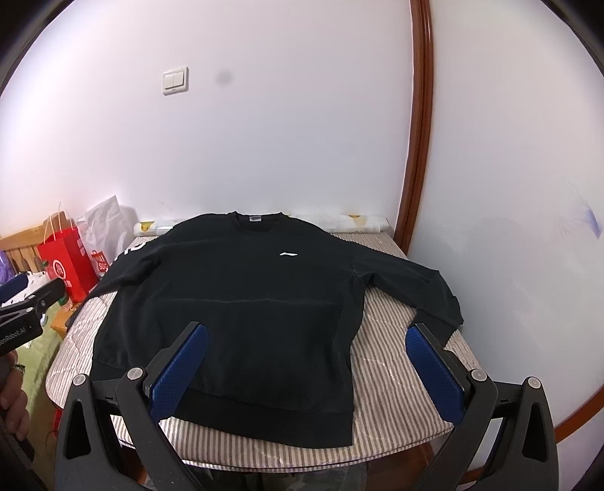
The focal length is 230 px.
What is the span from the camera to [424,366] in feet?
0.281

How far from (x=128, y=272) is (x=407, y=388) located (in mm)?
677

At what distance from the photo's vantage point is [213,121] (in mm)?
605

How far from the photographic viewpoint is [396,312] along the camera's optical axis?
1.548 ft

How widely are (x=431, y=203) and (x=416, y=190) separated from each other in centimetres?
8.7

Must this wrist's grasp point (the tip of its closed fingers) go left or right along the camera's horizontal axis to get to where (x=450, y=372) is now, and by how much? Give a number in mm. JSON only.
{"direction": "right", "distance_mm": 52}

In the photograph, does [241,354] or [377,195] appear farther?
[377,195]

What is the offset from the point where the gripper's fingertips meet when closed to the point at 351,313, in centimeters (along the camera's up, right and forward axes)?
(-7.3, 8.3, 31.0)

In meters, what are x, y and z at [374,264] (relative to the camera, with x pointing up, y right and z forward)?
(-0.023, 0.180, 0.619)

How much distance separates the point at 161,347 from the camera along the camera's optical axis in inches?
13.40

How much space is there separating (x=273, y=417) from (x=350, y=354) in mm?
175

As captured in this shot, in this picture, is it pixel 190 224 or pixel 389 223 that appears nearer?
pixel 190 224

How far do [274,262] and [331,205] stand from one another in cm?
31.7

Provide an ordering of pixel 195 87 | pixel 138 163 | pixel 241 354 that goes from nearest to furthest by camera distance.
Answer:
pixel 241 354, pixel 195 87, pixel 138 163

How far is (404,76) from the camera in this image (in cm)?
58.6

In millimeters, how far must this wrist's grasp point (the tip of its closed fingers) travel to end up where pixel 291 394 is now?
233

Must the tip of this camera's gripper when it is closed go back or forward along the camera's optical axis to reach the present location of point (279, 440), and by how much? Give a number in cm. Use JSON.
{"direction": "forward", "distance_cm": 10.7}

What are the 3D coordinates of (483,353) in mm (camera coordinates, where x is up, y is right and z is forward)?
(-253, 458, 453)

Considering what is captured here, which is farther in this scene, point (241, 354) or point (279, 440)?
point (241, 354)

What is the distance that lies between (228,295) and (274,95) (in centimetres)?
58.4

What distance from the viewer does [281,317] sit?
43.4 centimetres

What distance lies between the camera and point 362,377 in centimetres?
33.9

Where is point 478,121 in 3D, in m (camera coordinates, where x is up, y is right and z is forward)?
(0.365, 0.461, 0.434)

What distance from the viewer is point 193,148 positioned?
63.9cm

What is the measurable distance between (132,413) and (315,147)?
75.8cm

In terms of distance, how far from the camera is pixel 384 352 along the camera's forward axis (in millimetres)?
383

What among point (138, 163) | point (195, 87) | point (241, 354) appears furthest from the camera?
point (138, 163)
